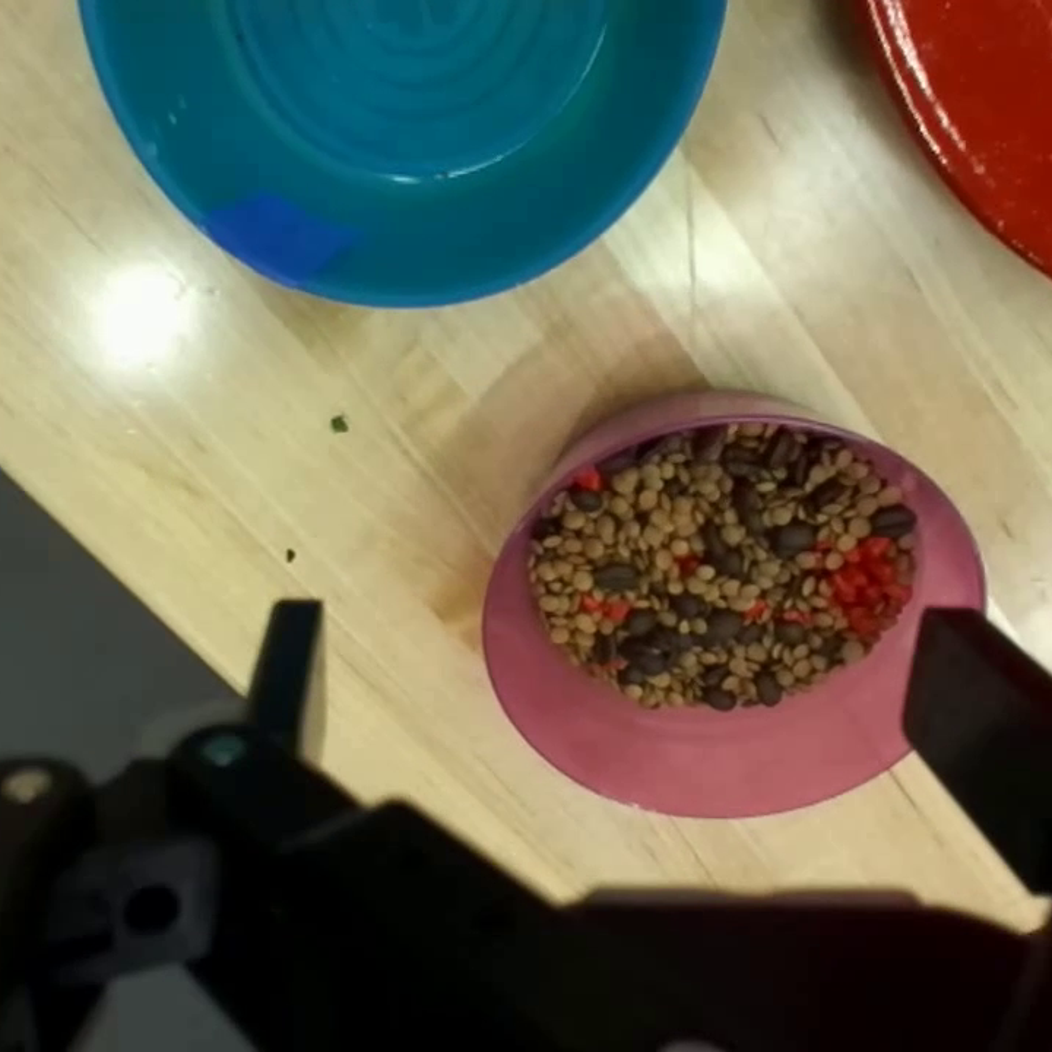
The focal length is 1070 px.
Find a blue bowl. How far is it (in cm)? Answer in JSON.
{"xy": [399, 143], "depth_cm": 25.3}
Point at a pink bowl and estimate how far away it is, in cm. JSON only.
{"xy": [685, 761], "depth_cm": 30.4}
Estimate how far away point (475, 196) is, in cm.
24.9
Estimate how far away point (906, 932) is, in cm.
9.1
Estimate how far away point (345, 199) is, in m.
0.250
